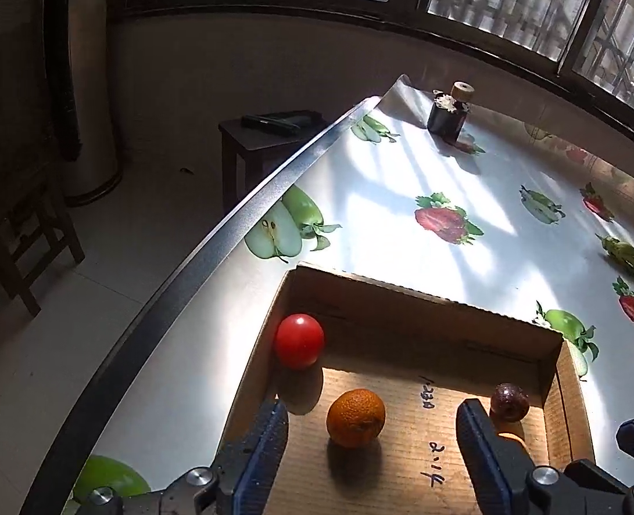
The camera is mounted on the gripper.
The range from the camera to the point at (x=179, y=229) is 1.459m.
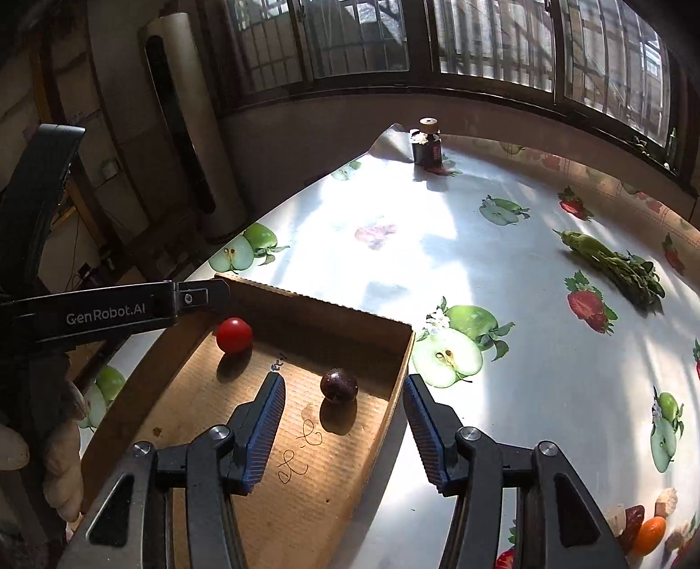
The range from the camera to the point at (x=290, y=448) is 0.165m.
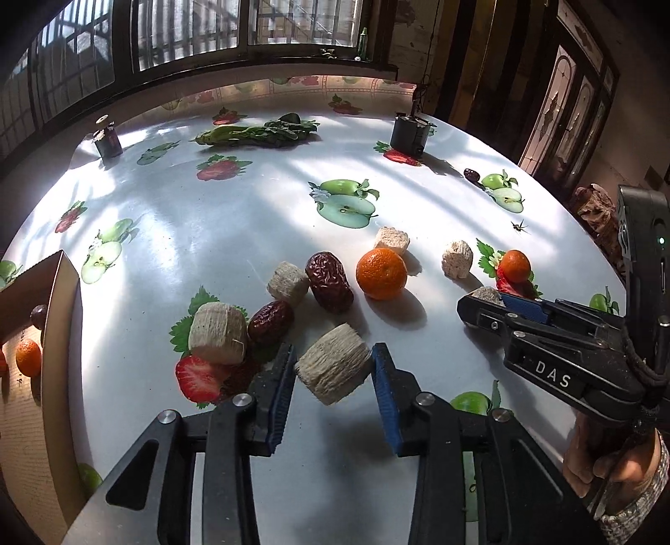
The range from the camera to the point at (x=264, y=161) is 0.306m.
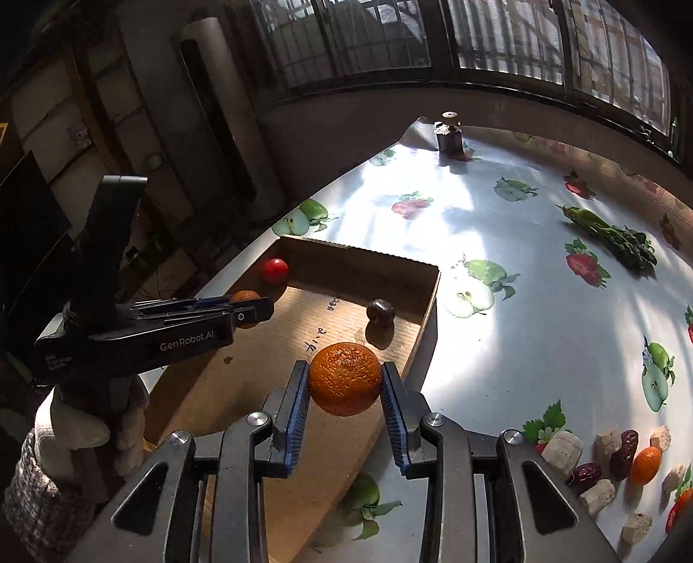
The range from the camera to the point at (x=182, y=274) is 1.521m.
